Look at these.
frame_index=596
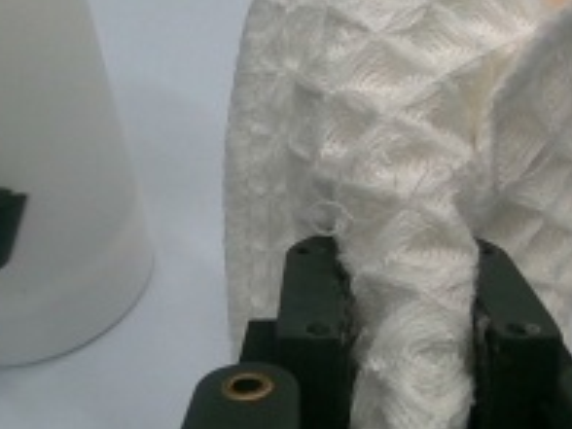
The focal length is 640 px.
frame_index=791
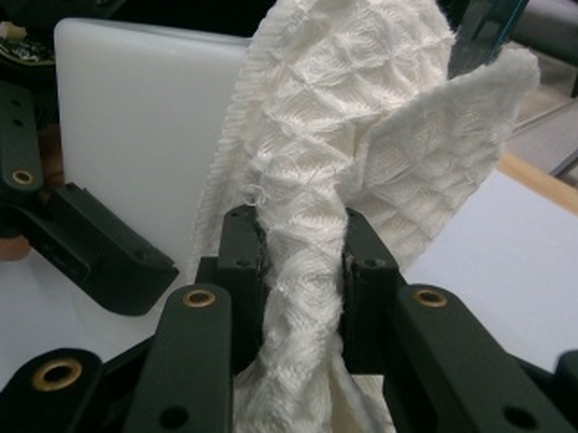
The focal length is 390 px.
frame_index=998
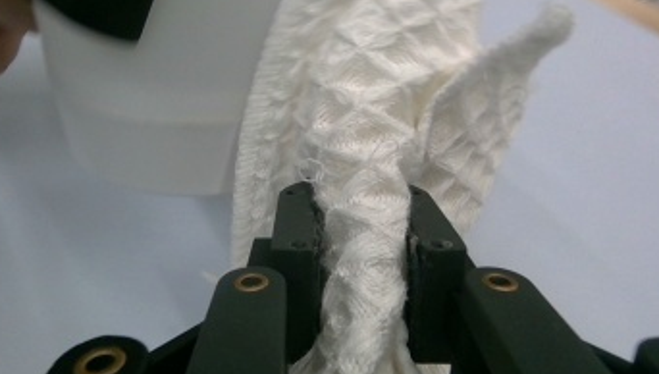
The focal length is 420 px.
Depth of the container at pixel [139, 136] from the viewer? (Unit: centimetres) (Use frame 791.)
13.2 cm
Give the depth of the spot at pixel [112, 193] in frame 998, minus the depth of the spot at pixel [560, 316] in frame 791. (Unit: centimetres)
-8.5 cm
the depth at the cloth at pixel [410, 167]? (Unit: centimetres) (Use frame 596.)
9.3 cm
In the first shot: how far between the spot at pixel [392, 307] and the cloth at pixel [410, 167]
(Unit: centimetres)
2.1 cm
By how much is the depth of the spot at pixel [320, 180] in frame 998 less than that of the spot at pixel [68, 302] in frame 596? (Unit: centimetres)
10.9 cm
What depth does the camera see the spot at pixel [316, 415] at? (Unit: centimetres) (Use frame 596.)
7.8 cm
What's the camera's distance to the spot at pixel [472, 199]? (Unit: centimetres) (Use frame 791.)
36.8 cm
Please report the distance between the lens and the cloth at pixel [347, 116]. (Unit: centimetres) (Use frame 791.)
10.3 cm
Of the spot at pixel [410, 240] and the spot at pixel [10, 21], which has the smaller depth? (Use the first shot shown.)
The spot at pixel [410, 240]
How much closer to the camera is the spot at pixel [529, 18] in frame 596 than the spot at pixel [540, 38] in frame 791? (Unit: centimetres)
222.9 cm
